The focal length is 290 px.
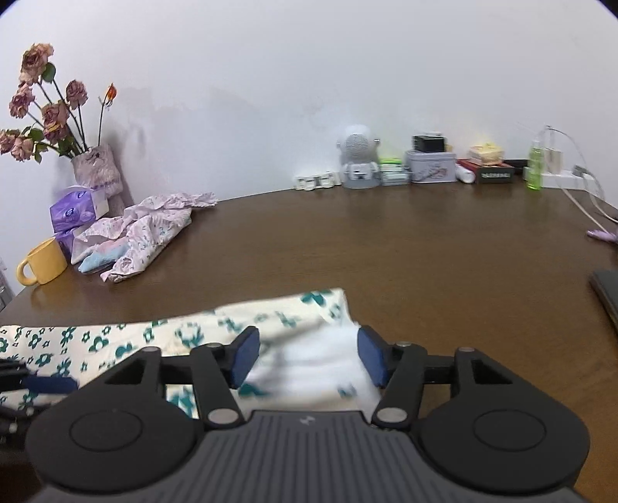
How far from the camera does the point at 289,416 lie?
5.4 centimetres

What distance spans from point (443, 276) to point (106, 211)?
2.441ft

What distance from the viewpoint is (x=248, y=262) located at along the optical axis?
1.215ft

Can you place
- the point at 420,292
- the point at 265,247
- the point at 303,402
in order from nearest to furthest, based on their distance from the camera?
the point at 303,402 → the point at 420,292 → the point at 265,247

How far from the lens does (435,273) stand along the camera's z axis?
28.0cm

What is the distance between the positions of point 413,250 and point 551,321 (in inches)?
7.22

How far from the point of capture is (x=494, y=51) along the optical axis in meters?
0.437

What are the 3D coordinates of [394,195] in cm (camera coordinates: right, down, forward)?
(16.0, -12.5, 51.4)

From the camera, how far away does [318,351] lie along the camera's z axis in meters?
0.193

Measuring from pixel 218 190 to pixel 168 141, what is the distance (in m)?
0.194

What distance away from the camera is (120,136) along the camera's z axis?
2.051 ft

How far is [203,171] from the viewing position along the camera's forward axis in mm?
669

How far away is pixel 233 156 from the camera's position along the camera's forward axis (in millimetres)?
645

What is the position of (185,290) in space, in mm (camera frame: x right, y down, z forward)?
(-153, 35, 331)

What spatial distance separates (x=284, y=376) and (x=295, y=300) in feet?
0.295

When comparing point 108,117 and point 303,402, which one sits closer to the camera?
point 303,402

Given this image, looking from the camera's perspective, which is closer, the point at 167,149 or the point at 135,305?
the point at 135,305

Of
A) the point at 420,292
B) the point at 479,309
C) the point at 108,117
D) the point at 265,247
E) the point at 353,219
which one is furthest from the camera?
the point at 108,117

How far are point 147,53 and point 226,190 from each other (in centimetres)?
45.5

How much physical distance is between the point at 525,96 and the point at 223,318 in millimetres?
803

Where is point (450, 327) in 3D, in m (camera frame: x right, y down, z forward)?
(0.116, 0.054, 0.212)

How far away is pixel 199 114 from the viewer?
1.957ft

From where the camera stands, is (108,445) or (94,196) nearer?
(108,445)
